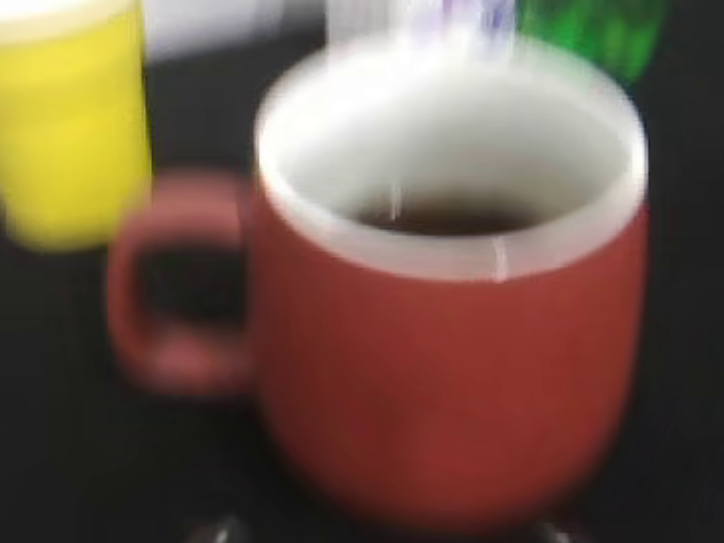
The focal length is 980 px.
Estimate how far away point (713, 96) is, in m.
0.355
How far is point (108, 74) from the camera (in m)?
0.272
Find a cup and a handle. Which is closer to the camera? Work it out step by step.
Cup: at (439, 378), depth: about 18.5 cm
Handle: at (166, 354), depth: about 24.1 cm
Compare the depths: 18.5 < 24.1
Answer: cup
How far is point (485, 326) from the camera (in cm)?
17.7
